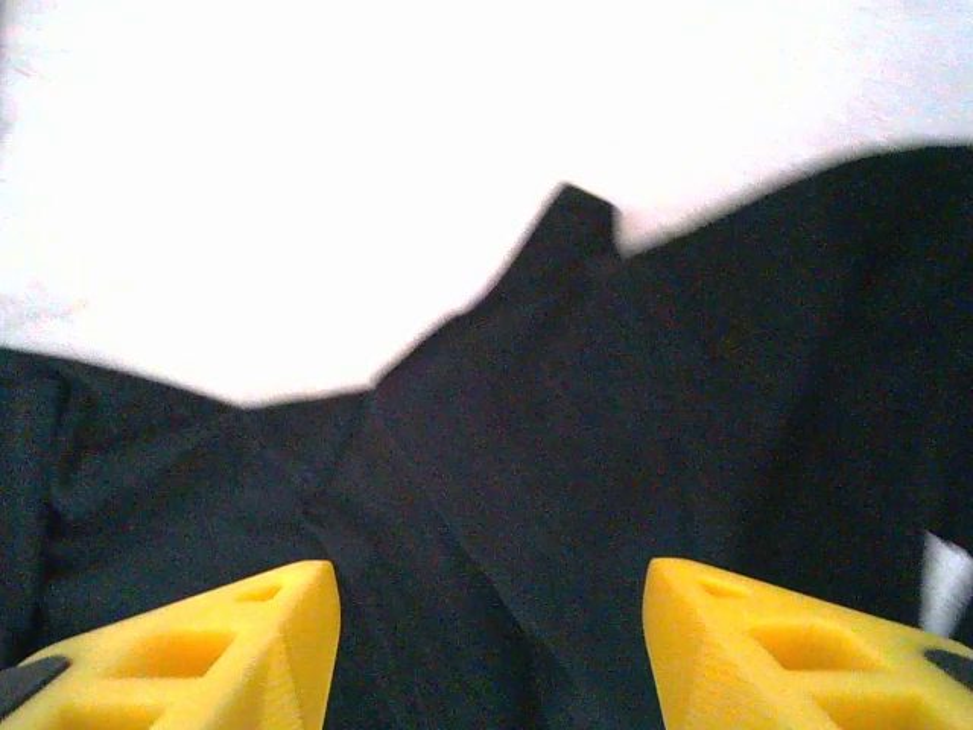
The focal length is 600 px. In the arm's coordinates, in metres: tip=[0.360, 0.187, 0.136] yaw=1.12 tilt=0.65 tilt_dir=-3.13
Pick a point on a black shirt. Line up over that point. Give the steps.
Black shirt: at (608, 457)
Spot straight below the gripper: (598, 507)
Gap right in the picture ≈ 0.004 m
Gap up in the picture ≈ 0.017 m
Picture right, in the arm's axes = (cos(yaw), sin(yaw)) = (cos(1.12), sin(1.12)) = (0.436, 0.900)
Picture up, in the arm's axes = (-sin(yaw), cos(yaw)) = (-0.900, 0.436)
Move = gap right * picture right + gap up * picture up = 0.004 * (0.436, 0.900) + 0.017 * (-0.900, 0.436) = (-0.014, 0.011) m
Target = tip + move = (0.360, 0.187) + (-0.014, 0.011) = (0.346, 0.198) m
Length of the move = sqrt((-0.014)^2 + 0.011^2) = 0.018 m
Already lined up (within 0.02 m)? 0.018 < 0.02, so yes
